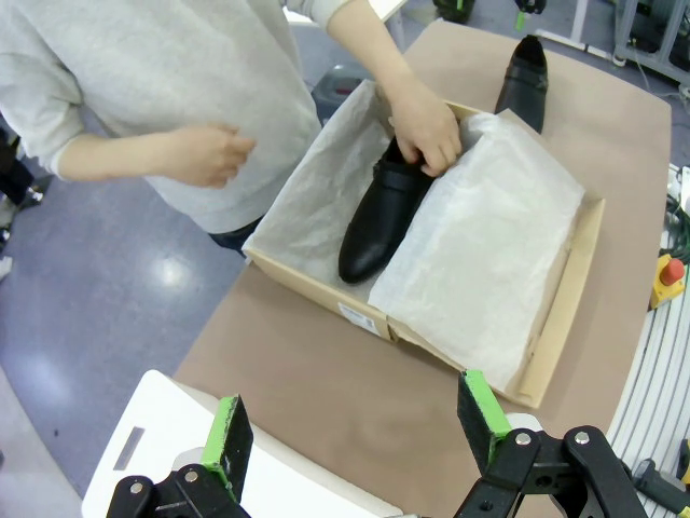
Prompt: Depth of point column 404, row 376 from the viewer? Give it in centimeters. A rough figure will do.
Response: roughly 51 centimeters

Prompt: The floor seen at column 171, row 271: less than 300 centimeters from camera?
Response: yes

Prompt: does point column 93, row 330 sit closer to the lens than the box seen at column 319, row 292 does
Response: no

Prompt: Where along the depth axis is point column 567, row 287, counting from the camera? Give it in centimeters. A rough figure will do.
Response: roughly 49 centimeters

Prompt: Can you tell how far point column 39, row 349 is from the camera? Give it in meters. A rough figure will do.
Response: roughly 1.83 meters

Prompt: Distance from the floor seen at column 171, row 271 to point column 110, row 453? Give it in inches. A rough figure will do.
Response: roughly 61 inches

